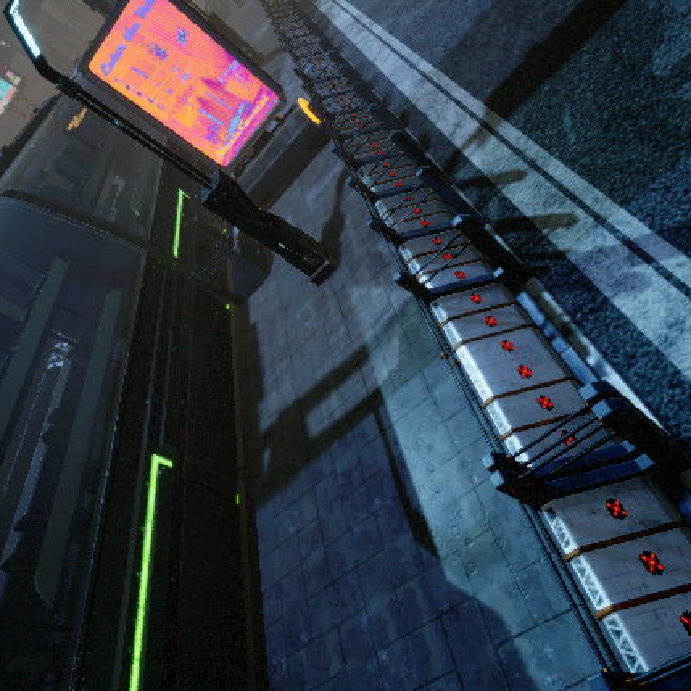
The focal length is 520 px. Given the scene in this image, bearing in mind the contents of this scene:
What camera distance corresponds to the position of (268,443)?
8.12 metres

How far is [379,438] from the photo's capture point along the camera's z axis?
6462mm

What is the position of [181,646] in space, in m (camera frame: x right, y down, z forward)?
(-1.81, 3.25, 5.84)

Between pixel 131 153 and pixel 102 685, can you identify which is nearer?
pixel 102 685

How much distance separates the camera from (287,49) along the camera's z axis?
43.2ft

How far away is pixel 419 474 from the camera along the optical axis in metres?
5.81

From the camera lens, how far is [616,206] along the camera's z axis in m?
5.40

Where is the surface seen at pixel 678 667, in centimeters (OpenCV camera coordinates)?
(170, 164, 287)

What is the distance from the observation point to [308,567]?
642 centimetres

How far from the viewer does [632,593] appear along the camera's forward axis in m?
3.44

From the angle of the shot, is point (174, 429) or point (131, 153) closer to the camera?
point (174, 429)

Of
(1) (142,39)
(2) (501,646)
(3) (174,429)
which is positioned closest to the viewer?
(2) (501,646)

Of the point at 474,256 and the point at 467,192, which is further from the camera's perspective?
the point at 467,192

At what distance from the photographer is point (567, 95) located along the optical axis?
658 centimetres

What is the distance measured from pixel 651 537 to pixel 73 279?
33.4 ft

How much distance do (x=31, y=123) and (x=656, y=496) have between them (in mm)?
14428

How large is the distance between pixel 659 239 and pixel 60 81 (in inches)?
280

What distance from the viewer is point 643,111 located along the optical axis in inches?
222

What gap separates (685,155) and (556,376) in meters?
2.63

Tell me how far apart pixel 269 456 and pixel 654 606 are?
5.50m

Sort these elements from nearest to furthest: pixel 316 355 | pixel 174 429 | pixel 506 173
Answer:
pixel 506 173 → pixel 174 429 → pixel 316 355

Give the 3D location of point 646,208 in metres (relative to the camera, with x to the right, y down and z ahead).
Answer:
(2.98, -1.38, 5.14)

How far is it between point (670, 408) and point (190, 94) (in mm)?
20266
